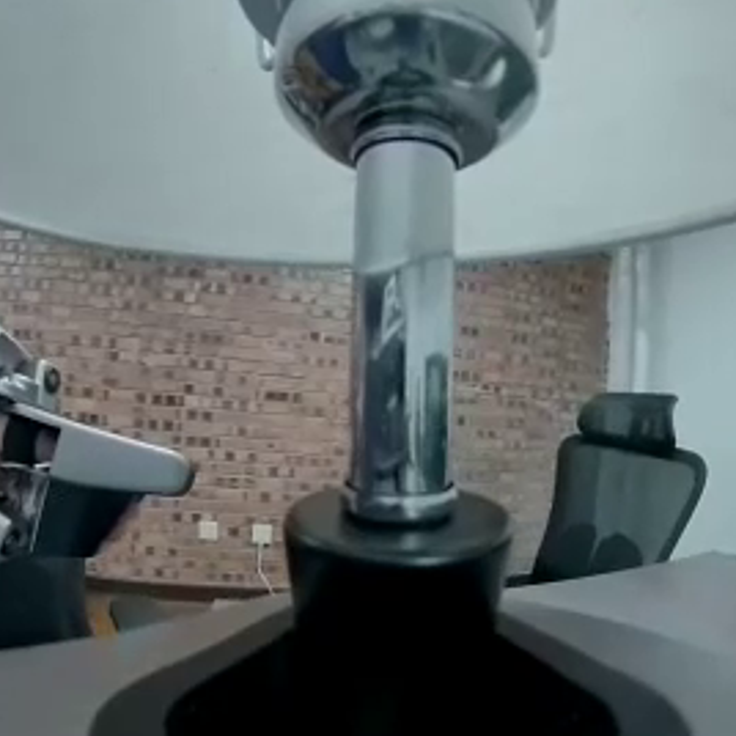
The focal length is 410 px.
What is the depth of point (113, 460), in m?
0.197
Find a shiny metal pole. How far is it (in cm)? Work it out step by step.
Position in the image: (399, 336)
Opposite edges: (354, 325), (453, 325)
Size in the image = 453 - 354 = 99 px
True size ≈ 1.7 cm
Distance from the camera = focal length * true size / size in the image = 410 * 1.7 / 99 = 7.0 cm
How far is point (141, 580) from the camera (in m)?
1.682
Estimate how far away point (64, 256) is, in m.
1.596
